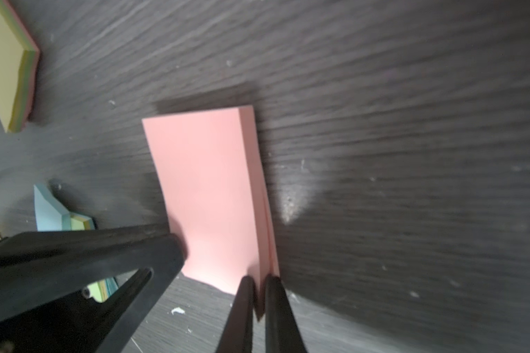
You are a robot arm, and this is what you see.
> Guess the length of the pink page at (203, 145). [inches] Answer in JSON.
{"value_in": 2.9}
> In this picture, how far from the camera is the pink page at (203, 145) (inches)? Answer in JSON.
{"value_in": 3.4}
